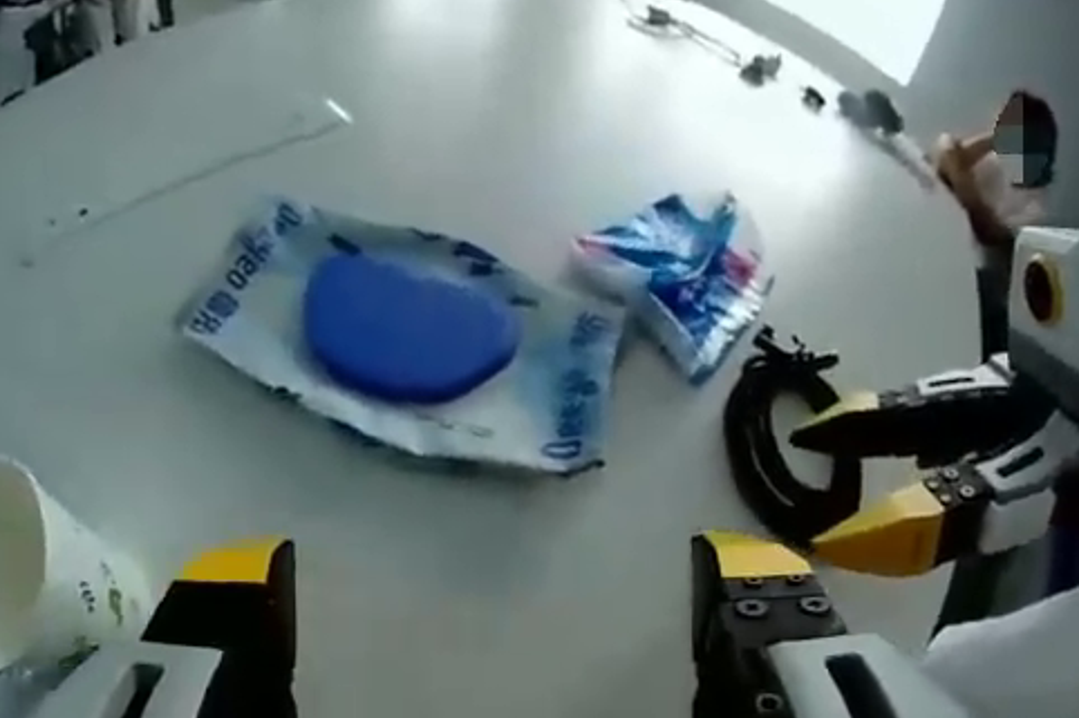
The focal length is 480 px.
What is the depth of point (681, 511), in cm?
19.5
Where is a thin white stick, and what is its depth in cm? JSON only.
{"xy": [242, 155], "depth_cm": 31.7}
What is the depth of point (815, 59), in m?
1.318
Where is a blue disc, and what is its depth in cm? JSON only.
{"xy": [413, 329], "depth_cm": 22.2}
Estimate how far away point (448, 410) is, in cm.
20.3
